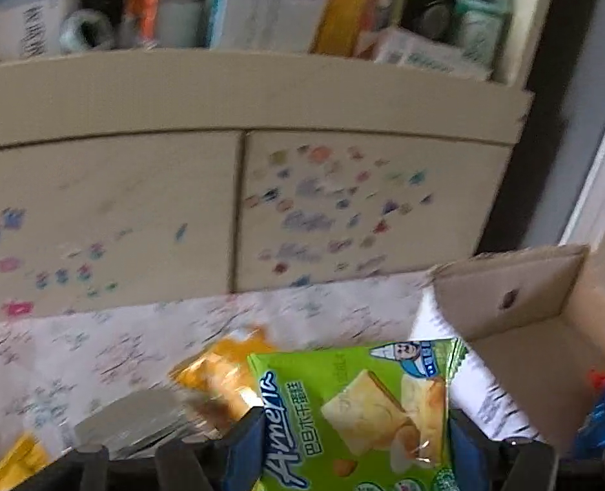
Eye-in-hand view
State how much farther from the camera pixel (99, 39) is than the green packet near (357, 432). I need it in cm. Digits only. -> 18.2
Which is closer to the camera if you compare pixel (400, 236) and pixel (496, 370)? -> pixel (496, 370)
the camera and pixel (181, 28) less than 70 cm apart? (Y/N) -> Y
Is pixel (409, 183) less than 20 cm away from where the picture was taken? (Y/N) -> N
